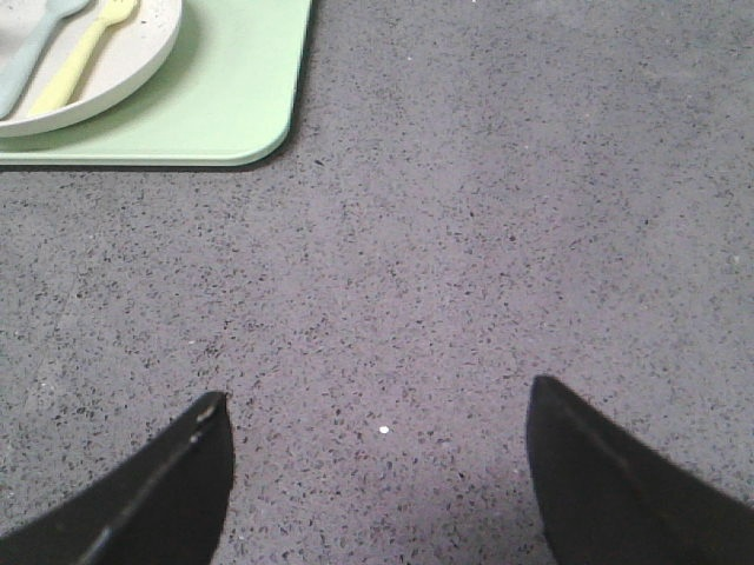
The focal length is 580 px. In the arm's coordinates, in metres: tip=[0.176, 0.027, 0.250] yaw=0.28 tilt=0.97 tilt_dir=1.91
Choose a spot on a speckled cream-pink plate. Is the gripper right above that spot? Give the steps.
Speckled cream-pink plate: pixel (131, 53)
Where the gripper would land: (419, 553)
Error right in the image ≈ -0.189 m
Error up in the image ≈ 0.327 m
Image right, in the arm's axes = (cos(yaw), sin(yaw)) = (cos(0.28), sin(0.28)) = (0.961, 0.276)
Image up, in the arm's axes = (-sin(yaw), cos(yaw)) = (-0.276, 0.961)
Move = error right × image right + error up × image up = -0.189 × (0.961, 0.276) + 0.327 × (-0.276, 0.961) = (-0.272, 0.262) m
Goal = tip + move = (0.176, 0.027) + (-0.272, 0.262) = (-0.096, 0.289) m
Length of the move = √((-0.272)² + 0.262²) = 0.378 m
Lined up (within 0.02 m)? 0.378 ≥ 0.02, so no
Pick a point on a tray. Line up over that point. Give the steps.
Tray: pixel (225, 106)
Where the gripper would land: (419, 553)
Error right in the image ≈ -0.113 m
Error up in the image ≈ 0.267 m
Image right, in the arm's axes = (cos(yaw), sin(yaw)) = (cos(0.28), sin(0.28)) = (0.961, 0.276)
Image up, in the arm's axes = (-sin(yaw), cos(yaw)) = (-0.276, 0.961)
Move = error right × image right + error up × image up = -0.113 × (0.961, 0.276) + 0.267 × (-0.276, 0.961) = (-0.182, 0.225) m
Goal = tip + move = (0.176, 0.027) + (-0.182, 0.225) = (-0.006, 0.252) m
Length of the move = √((-0.182)² + 0.225²) = 0.289 m
Lined up already (within 0.02 m)? 0.289 ≥ 0.02, so no
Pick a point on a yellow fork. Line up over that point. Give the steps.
Yellow fork: pixel (81, 53)
Where the gripper would land: (419, 553)
Error right in the image ≈ -0.220 m
Error up in the image ≈ 0.321 m
Image right, in the arm's axes = (cos(yaw), sin(yaw)) = (cos(0.28), sin(0.28)) = (0.961, 0.276)
Image up, in the arm's axes = (-sin(yaw), cos(yaw)) = (-0.276, 0.961)
Move = error right × image right + error up × image up = -0.220 × (0.961, 0.276) + 0.321 × (-0.276, 0.961) = (-0.300, 0.248) m
Goal = tip + move = (0.176, 0.027) + (-0.300, 0.248) = (-0.124, 0.275) m
Length of the move = √((-0.300)² + 0.248²) = 0.389 m
Lined up already (within 0.02 m)? 0.389 ≥ 0.02, so no
